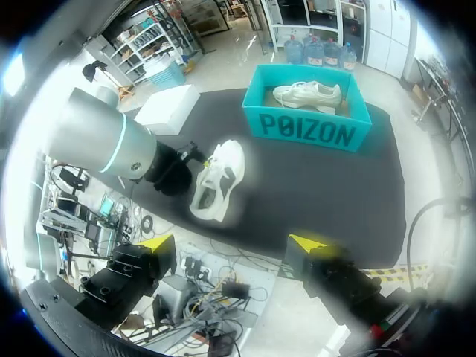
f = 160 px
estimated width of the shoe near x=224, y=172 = 115 mm
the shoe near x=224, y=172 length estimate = 278 mm
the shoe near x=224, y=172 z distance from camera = 484 mm
